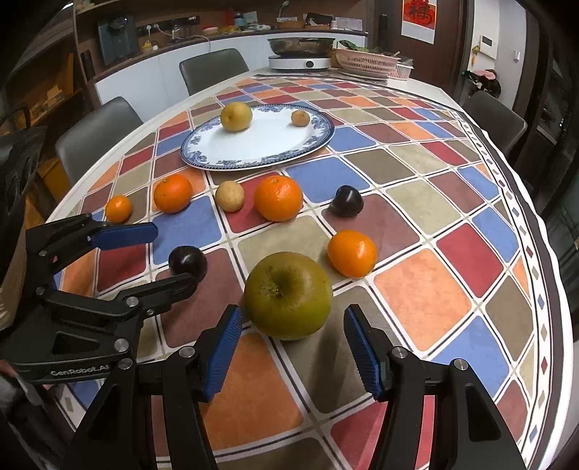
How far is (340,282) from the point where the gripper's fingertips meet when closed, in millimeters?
42

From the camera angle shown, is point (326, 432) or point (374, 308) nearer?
point (326, 432)

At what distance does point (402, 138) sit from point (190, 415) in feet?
1.255

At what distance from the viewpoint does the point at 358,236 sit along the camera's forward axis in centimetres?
14.4

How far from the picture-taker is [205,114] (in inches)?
15.05

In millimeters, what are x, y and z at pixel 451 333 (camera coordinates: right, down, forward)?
(115, 61, 124)

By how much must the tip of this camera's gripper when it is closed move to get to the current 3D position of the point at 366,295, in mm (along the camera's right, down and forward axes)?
(50, -4, 17)

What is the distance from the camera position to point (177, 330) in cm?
13.4

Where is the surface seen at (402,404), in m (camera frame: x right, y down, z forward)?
(0.032, 0.046, 0.048)

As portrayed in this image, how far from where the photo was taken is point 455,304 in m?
0.136

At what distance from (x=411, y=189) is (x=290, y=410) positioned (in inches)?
9.06

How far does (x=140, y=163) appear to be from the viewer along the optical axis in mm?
282

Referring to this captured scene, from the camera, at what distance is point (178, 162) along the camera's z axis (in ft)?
0.866

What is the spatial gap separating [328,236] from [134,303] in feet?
0.474

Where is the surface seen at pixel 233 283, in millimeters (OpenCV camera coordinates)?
(-43, 25, 156)

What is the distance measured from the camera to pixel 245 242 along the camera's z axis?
0.582 feet

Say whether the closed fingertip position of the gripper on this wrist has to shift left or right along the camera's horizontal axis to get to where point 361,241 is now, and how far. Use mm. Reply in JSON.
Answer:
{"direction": "right", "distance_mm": 44}

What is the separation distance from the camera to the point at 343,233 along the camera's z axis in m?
0.150

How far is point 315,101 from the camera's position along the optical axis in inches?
15.10

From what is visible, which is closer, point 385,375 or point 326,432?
point 385,375

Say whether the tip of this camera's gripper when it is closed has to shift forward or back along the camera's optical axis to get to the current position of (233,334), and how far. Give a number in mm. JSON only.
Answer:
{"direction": "back", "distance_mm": 29}

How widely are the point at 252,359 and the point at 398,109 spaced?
525 millimetres

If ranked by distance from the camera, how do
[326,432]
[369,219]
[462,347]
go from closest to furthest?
[326,432], [462,347], [369,219]

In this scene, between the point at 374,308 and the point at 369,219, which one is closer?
the point at 374,308

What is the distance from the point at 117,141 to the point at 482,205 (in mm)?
1061

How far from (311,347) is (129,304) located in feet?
0.352

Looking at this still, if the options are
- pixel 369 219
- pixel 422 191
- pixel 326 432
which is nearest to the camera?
pixel 326 432
